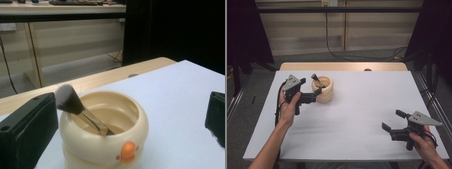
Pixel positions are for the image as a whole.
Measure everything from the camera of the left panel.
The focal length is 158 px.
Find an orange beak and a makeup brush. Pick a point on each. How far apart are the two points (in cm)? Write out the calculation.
Orange beak: pixel (128, 151), depth ≈ 14.9 cm
Makeup brush: pixel (70, 102), depth ≈ 16.2 cm
Difference across the image ≈ 7.3 cm
Depth difference = 16.2 - 14.9 = 1.3 cm
Straight-line distance = √(difference across the image² + depth difference²) = √(7.3² + 1.3²) = 7.4 cm
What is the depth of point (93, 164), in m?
0.160
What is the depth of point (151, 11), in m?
1.318
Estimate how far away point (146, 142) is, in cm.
27.1
